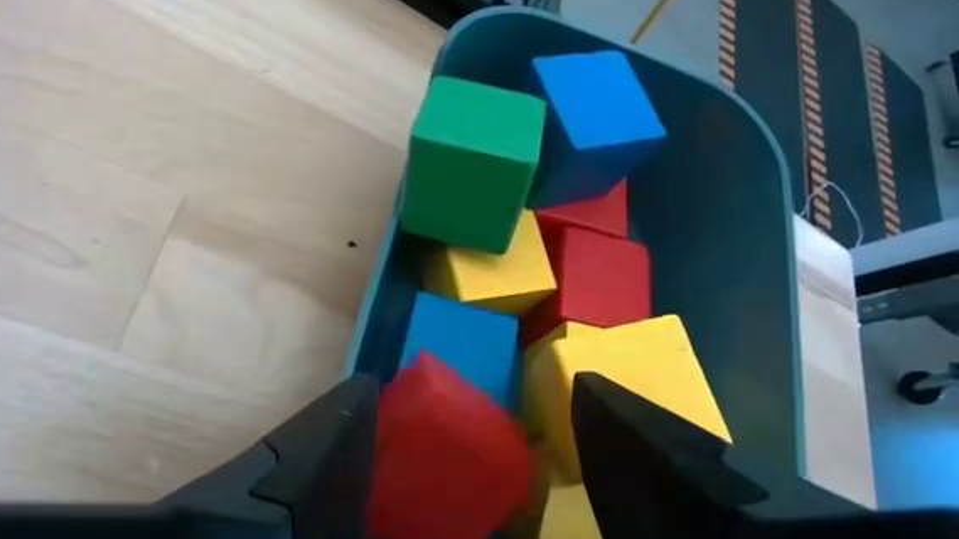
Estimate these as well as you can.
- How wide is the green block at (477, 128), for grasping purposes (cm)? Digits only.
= 3
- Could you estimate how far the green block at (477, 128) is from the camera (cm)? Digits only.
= 13
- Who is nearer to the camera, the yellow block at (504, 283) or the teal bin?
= yellow block
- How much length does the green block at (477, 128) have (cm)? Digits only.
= 4
